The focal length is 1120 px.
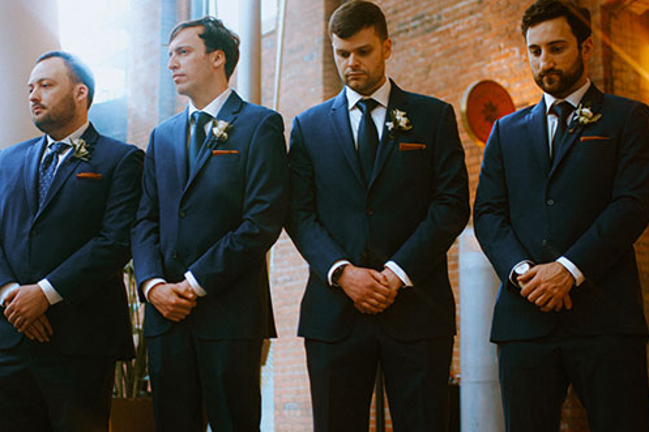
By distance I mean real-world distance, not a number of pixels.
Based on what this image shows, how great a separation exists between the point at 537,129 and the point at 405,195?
41cm

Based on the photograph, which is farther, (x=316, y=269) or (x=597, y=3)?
(x=597, y=3)

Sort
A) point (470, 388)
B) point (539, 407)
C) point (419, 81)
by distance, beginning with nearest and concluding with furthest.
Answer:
point (539, 407)
point (470, 388)
point (419, 81)

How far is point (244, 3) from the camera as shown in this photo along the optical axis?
31.0 feet

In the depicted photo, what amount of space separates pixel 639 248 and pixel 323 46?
3.78 metres

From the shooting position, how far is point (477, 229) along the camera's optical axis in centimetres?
320

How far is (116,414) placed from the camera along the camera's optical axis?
24.6 ft

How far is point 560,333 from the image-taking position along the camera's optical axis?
2956 millimetres

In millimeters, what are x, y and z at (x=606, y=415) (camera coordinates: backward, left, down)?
(-2873, -705, 503)

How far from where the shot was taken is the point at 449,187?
10.3 ft

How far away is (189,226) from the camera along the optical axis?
10.2ft

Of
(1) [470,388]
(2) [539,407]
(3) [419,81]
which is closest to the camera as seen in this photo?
(2) [539,407]

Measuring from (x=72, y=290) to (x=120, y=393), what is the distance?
5.13 metres

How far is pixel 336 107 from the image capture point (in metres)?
3.22

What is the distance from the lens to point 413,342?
9.71 feet

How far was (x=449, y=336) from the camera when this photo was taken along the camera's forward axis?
303 cm

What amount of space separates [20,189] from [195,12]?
784 cm

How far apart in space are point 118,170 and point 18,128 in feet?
5.35

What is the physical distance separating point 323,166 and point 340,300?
1.37 feet

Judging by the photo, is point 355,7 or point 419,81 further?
point 419,81

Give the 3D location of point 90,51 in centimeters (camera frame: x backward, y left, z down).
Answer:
(-1042, 220, -155)

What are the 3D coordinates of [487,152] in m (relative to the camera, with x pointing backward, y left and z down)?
(-3.25, -0.46, -0.18)

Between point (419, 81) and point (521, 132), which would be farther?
point (419, 81)
